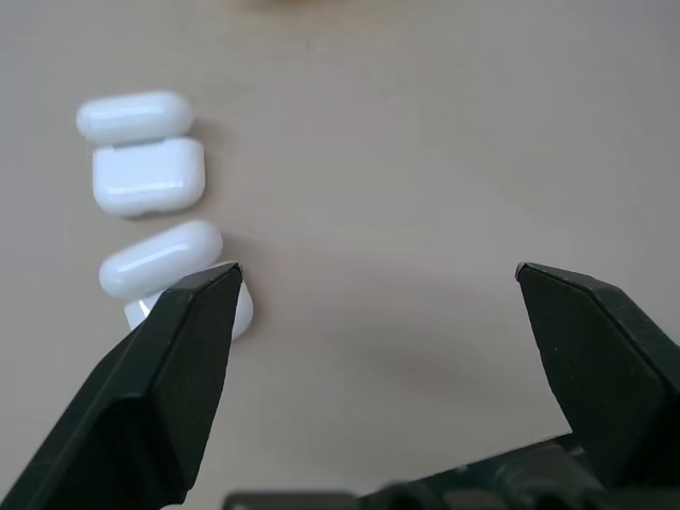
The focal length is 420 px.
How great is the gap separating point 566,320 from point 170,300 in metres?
0.074

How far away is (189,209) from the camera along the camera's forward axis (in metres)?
0.197

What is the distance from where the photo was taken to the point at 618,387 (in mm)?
66

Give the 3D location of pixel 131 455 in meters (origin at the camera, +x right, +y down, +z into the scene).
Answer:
(-0.030, 0.029, 0.060)

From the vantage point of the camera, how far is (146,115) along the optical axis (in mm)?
179

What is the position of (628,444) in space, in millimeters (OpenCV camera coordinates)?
(44, 29, 64)

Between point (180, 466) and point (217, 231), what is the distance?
136mm

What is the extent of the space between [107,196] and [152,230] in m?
0.024

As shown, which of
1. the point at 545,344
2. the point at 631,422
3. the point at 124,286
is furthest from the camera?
the point at 124,286

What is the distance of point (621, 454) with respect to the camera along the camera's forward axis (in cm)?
6.5

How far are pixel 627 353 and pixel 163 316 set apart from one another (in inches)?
2.93

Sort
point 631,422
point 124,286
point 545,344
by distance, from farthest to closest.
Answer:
point 124,286 → point 545,344 → point 631,422

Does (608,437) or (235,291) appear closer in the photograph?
(608,437)

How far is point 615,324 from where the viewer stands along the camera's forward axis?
6.8 cm

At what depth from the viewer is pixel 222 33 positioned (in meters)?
0.227

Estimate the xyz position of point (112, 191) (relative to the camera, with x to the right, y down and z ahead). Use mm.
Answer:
(-102, -29, 186)

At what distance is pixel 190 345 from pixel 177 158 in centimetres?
13.5

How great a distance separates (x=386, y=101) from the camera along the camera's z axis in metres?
0.212

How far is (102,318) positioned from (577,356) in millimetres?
182

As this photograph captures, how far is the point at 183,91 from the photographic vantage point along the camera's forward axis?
21.7cm

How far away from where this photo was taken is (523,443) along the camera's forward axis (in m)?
0.130

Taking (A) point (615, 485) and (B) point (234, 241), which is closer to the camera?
(A) point (615, 485)

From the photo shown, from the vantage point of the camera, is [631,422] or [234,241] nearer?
[631,422]
